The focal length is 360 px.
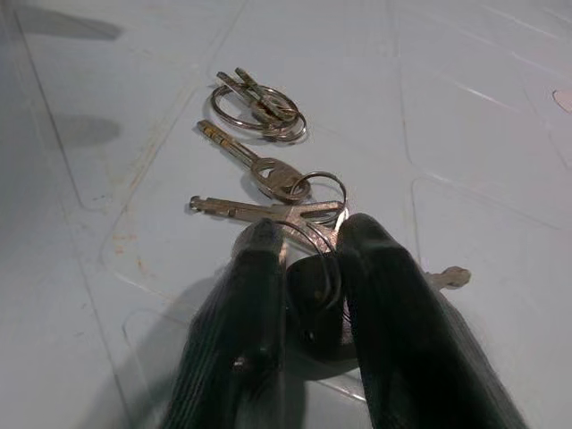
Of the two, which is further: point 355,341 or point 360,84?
point 360,84

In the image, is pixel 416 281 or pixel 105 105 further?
pixel 105 105

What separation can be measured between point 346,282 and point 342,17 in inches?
8.67

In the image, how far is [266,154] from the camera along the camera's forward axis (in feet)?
0.48

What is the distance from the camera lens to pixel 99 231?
110 millimetres

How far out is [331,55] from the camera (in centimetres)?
21.2

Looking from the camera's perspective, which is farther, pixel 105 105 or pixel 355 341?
pixel 105 105

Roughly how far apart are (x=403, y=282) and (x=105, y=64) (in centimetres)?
15.1

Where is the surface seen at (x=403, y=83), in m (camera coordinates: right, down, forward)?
(0.069, -0.075, 0.218)

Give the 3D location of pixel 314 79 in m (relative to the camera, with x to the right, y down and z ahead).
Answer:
(0.014, -0.067, 0.190)

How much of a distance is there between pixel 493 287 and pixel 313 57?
0.483 feet

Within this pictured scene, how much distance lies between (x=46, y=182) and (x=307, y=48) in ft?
0.51

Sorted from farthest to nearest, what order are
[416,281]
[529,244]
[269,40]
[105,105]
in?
[269,40]
[529,244]
[105,105]
[416,281]

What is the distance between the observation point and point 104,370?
0.09 meters

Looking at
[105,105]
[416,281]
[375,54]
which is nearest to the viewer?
[416,281]

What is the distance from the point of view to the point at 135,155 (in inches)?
5.09

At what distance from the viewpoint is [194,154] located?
0.14 m

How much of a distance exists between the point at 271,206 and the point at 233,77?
76mm

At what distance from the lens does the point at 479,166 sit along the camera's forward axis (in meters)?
0.19

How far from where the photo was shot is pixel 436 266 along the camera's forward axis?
0.14 m

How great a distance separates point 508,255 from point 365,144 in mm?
77

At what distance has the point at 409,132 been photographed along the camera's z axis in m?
0.19

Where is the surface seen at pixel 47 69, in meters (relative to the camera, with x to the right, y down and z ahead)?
(-0.097, -0.056, 0.145)
